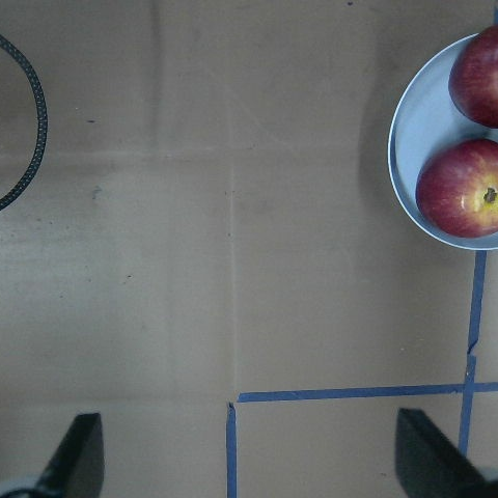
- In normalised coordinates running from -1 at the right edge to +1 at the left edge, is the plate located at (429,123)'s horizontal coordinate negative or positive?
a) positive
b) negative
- b)
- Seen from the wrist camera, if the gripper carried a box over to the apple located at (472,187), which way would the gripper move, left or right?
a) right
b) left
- a)
